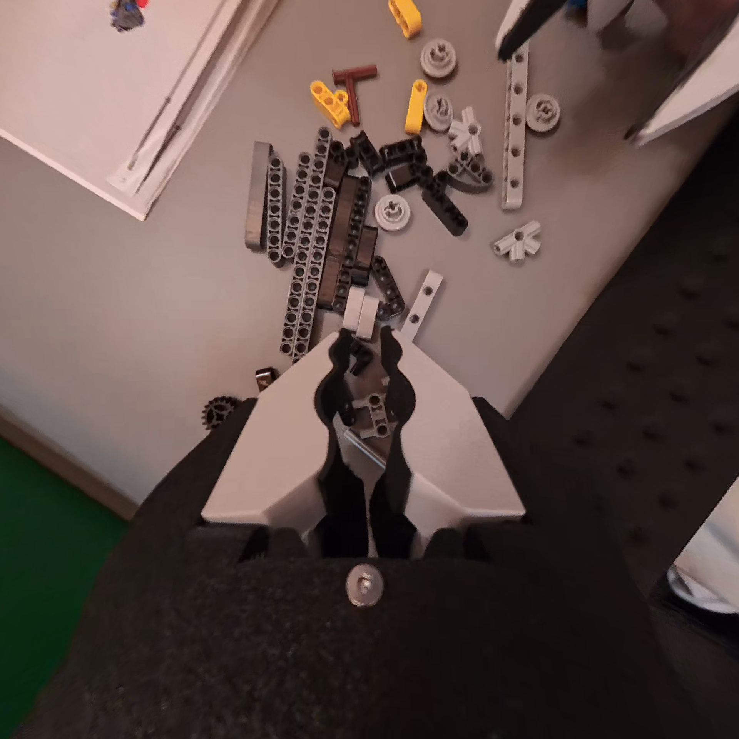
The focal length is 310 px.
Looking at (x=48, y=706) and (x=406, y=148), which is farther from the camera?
(x=406, y=148)

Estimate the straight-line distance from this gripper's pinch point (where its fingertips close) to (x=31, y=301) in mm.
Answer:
184

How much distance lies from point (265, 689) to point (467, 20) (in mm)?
270

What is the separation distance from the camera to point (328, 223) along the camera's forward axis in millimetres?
159

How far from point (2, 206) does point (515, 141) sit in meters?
0.273

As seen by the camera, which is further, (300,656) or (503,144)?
(503,144)

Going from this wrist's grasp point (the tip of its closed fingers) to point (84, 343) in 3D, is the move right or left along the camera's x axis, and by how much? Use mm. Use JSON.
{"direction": "left", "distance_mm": 154}

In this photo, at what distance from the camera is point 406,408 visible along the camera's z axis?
0.326 ft

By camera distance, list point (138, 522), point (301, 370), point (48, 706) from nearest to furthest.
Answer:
point (48, 706), point (138, 522), point (301, 370)

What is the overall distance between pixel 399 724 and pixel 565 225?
0.205m

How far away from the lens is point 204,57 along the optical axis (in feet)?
0.526

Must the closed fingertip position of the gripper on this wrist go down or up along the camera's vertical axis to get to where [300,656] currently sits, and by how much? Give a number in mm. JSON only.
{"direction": "down", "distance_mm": 54}

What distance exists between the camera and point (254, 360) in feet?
0.550

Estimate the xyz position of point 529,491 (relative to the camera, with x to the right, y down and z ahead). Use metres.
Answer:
(0.035, 0.027, 0.069)

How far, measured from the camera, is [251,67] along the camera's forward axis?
167mm

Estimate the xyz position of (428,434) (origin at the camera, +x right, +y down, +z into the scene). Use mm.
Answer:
(16, 17, 83)

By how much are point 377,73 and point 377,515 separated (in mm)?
238

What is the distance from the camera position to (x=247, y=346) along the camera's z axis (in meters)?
0.168

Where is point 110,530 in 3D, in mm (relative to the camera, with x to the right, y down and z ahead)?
(-130, 80, 155)

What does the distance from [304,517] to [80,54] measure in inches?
10.27

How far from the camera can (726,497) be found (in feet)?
0.575

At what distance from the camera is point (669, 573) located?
24.3cm

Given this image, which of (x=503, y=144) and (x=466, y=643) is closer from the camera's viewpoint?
(x=466, y=643)

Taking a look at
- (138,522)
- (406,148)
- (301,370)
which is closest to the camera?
(138,522)

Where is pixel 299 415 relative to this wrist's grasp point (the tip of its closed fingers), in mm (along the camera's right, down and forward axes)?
(-20, 28, -64)

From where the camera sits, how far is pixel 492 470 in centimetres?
7.3

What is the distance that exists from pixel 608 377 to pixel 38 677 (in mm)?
235
